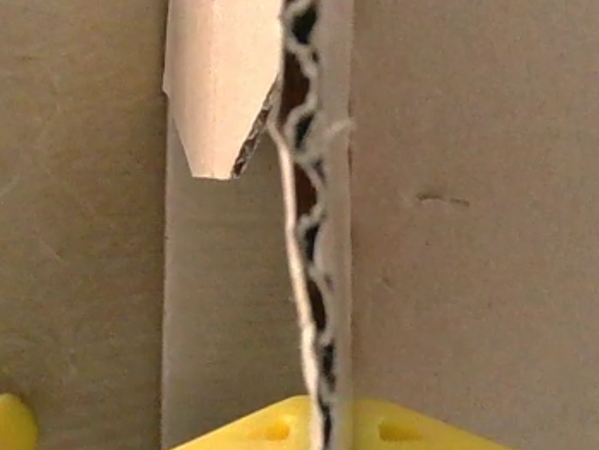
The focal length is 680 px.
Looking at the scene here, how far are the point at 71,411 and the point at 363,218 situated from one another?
133 millimetres

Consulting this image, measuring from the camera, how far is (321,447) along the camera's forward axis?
6.8cm

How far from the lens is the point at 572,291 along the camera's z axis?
0.124 meters

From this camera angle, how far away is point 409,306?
0.371 ft

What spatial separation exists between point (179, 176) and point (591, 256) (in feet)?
0.433

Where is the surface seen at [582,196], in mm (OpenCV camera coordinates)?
(52, -5, 122)

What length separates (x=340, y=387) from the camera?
7.0cm

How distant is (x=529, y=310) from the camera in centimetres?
12.1

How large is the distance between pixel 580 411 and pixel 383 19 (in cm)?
8.2

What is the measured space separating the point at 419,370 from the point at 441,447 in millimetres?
38

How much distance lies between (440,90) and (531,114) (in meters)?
0.019

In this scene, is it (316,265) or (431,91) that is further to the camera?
(431,91)

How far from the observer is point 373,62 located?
106mm

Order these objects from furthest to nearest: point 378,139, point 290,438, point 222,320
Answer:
point 222,320
point 378,139
point 290,438

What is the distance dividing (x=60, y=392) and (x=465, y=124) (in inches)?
5.74

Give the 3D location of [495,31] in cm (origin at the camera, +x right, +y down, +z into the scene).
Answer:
(3.4, -3.3, 11.3)

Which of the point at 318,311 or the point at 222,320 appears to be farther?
the point at 222,320

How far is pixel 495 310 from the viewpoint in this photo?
11.9cm

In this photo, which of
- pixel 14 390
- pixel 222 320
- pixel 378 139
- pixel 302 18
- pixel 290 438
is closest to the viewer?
pixel 302 18

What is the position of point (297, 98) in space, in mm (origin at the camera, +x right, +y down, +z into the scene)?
(0, -12, 62)

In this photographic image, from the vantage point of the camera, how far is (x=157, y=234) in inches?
8.68

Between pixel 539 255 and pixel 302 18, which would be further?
pixel 539 255

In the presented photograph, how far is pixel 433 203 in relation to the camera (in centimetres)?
11.2
